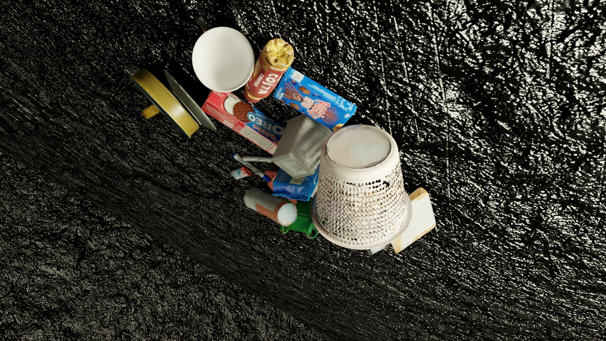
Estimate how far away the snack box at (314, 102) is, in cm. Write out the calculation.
Edge pixels: (279, 80), (347, 120)
Actual span ≈ 15.9 cm
Span in the image = √((347 − 279)² + (120 − 80)²) = 79 px
Focal length ≈ 430 px
Depth = focal length × actual span ÷ span in the image = 430 × 15.9 ÷ 79 = 86.5 cm
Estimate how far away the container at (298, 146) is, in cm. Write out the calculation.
Edge pixels: (314, 120), (289, 175)
Actual span ≈ 13.5 cm
Span in the image = √((314 − 289)² + (175 − 120)²) = 60 px
Depth = focal length × actual span ÷ span in the image = 430 × 13.5 ÷ 60 = 96.8 cm
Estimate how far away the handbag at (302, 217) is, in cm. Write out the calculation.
Edge pixels: (311, 200), (311, 238)
Actual span ≈ 11.9 cm
Span in the image = 238 − 200 = 38 px
Depth = focal length × actual span ÷ span in the image = 430 × 11.9 ÷ 38 = 134.7 cm
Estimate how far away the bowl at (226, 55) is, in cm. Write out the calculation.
Edge pixels: (223, 26), (223, 92)
Actual span ≈ 12.7 cm
Span in the image = 92 − 26 = 66 px
Depth = focal length × actual span ÷ span in the image = 430 × 12.7 ÷ 66 = 82.7 cm
